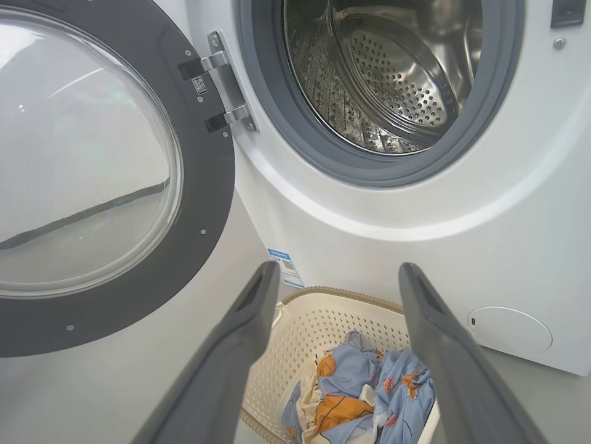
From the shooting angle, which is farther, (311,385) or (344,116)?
(344,116)

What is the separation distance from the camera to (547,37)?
226mm

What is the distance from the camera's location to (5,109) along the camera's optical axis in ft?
1.21

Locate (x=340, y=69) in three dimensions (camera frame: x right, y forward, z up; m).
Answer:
(0.104, 0.721, 0.351)

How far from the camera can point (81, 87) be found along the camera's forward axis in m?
0.39

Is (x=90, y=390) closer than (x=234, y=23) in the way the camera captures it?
No

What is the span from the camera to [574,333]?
32.7cm

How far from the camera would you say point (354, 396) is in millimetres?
390

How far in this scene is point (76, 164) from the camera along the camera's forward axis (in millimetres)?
421

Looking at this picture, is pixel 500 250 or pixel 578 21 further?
pixel 500 250

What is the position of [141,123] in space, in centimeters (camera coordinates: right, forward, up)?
(-19.8, 42.5, 12.7)

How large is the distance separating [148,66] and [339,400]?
0.49m

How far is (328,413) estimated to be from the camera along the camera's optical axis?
37.3 centimetres

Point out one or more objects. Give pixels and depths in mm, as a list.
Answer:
- steel drum [391, 74]: 661 mm

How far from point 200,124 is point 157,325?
0.58 meters

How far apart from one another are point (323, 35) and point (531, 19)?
53.3cm

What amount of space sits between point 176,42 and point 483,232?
0.45 m

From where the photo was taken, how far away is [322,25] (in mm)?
676
